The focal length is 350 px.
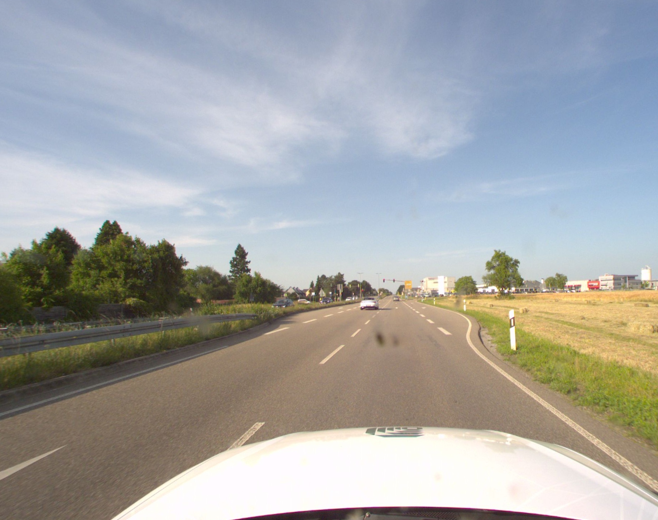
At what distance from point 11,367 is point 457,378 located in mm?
7368

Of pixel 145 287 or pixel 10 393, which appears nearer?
pixel 10 393

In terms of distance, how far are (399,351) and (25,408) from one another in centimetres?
701

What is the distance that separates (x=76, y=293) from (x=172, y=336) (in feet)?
91.9

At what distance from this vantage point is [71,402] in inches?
224

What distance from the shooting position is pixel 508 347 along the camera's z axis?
8707 millimetres

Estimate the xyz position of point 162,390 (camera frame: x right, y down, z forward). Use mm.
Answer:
(-2633, 2112, 6032)

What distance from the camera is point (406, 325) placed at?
56.5 ft

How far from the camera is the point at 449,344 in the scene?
1003 centimetres

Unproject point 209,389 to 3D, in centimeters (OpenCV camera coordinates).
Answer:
(-190, 212, 597)

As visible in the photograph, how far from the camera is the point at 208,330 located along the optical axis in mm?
13877

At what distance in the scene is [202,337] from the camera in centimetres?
1177

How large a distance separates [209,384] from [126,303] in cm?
3669

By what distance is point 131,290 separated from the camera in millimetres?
41556

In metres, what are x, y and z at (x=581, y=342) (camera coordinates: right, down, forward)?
(8.82, 2.77, 10.57)

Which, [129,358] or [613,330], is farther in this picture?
[613,330]

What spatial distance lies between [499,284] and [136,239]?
56573 mm

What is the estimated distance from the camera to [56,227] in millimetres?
59377

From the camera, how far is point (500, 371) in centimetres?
613

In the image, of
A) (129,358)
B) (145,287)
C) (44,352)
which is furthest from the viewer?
(145,287)

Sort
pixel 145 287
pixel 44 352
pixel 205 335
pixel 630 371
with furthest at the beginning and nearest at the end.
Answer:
pixel 145 287 → pixel 205 335 → pixel 44 352 → pixel 630 371

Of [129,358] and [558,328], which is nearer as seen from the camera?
[129,358]

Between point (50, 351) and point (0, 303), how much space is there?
23.8 m
